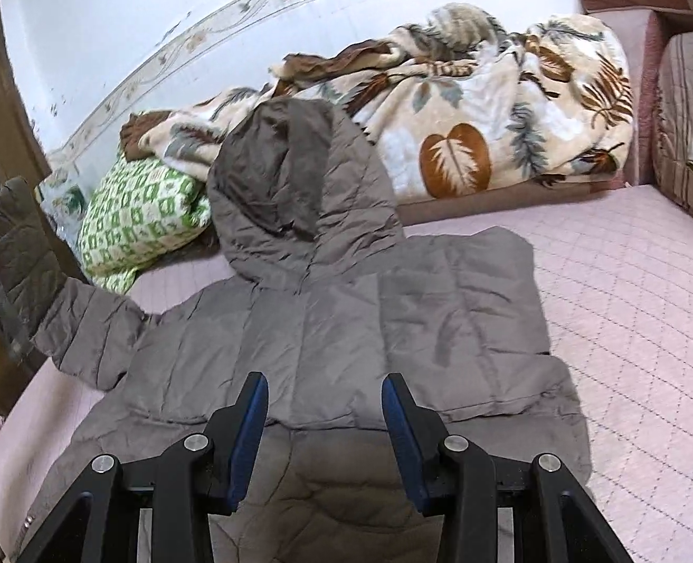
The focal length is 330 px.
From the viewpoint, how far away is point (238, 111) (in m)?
0.568

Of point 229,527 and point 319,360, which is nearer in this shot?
point 229,527

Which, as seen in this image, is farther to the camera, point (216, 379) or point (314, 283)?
point (314, 283)

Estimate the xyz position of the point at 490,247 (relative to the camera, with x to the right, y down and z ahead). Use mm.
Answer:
(131, -32, 275)

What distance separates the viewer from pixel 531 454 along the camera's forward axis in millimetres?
148

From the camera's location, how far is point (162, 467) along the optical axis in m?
0.057

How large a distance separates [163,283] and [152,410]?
427mm

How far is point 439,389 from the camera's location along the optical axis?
0.646 feet

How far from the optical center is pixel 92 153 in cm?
87.5

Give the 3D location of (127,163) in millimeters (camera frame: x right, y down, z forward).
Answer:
(-566, -320, 669)

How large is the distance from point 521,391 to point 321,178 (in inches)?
14.33

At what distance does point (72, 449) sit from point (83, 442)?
24 millimetres

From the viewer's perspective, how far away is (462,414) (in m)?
0.184

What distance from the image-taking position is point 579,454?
0.452 feet

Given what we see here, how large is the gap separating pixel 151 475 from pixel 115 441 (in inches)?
11.57

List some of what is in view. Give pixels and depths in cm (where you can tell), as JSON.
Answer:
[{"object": "sleeve", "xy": [39, 286]}, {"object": "leaf-print blanket", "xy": [487, 133], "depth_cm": 40.5}, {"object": "green-and-white patterned pillow", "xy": [134, 217], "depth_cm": 55.1}, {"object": "pink quilted bed", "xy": [646, 312]}, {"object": "grey-brown hooded puffer jacket", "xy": [329, 344], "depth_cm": 25.7}]

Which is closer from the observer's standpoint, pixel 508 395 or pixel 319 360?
pixel 508 395

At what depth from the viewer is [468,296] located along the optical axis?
0.810ft
